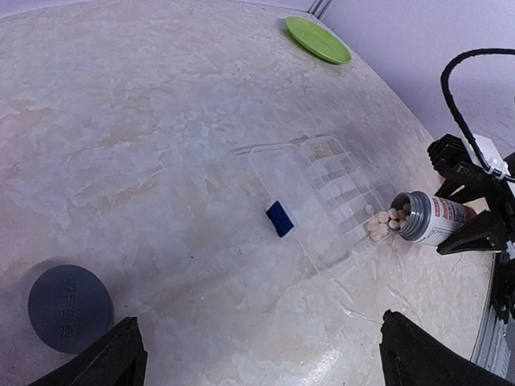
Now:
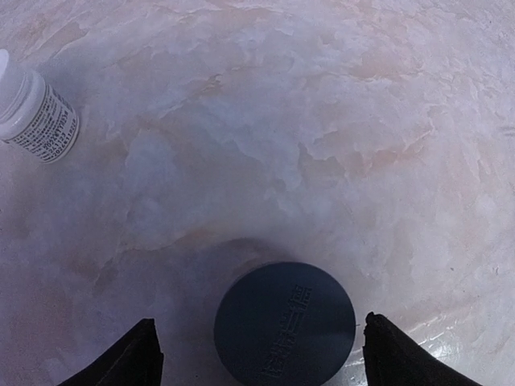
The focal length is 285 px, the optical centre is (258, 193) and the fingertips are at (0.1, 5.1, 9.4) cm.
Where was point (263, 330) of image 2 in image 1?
[55, 309]
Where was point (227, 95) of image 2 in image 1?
[23, 175]
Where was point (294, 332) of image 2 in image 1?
[72, 308]
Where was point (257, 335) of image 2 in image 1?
[52, 313]
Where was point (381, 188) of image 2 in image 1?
[123, 215]
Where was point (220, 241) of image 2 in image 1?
[28, 267]
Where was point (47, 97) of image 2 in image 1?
out of view
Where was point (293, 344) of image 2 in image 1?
[74, 315]
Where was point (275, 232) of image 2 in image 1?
[59, 255]
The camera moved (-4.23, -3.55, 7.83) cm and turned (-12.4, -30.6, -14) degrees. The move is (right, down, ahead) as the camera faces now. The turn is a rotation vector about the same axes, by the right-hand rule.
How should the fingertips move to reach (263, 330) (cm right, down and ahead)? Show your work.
Match in image 1: (55, 309)
Lens distortion: significant, but it mostly cancels in the depth
With the camera's turn undone = (55, 309) rotated by (12.4, 30.6, 14) degrees = (227, 203)
Parallax in y = 203 - 330 = -127 px
Pixels from centre = 203 - 193 = 10 px
Depth = (focal length × move down - pixels from centre × move ahead) / parallax = (285 × (-3.55) - 10 × 7.83) / (-127) = (-1011.75 - 78.3) / (-127) = -1090.05 / (-127) = 8.6 cm
Right of the camera ≈ 0.2 cm
Down from the camera ≈ 4.5 cm
From the fingertips = (right, down, depth) - fingertips = (0.2, 4.5, 8.6) - (0.1, 5.1, 9.4) = (0.1, -0.6, -0.8) cm
Between the fingers? yes
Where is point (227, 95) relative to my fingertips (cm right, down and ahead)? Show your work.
Match in image 1: (23, 175)
Lens distortion: too large to triangulate
Depth ≈ 13.3 cm
Right of the camera ≈ -1.5 cm
Down from the camera ≈ -4.8 cm
From the fingertips = (right, down, depth) - fingertips = (-1.5, -4.8, 13.3) - (0.1, 5.1, 9.4) = (-1.6, -9.9, 3.9) cm
Between the fingers? no
